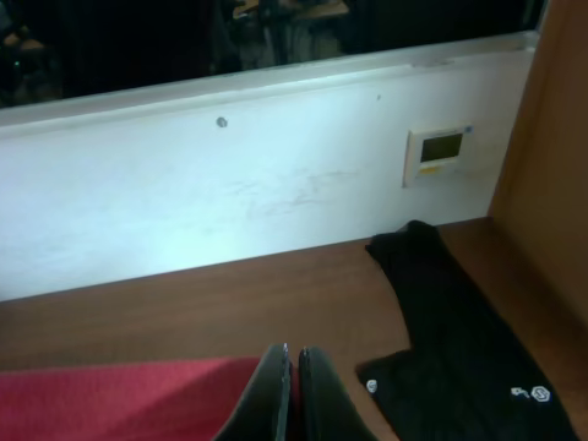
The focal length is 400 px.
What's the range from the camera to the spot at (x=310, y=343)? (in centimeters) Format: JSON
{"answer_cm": 71.6}
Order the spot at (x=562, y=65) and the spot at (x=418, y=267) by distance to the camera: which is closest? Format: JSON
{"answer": "spot at (x=562, y=65)"}
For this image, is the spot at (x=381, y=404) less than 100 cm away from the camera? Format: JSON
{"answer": true}
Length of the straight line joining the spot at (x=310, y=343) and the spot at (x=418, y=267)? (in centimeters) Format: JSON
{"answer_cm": 27.4}
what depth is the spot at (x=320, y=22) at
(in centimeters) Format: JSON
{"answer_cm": 65.3}
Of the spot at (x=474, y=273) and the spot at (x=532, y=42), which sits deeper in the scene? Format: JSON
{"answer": "spot at (x=474, y=273)"}
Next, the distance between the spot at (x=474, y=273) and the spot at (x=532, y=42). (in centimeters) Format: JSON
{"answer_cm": 43.9}
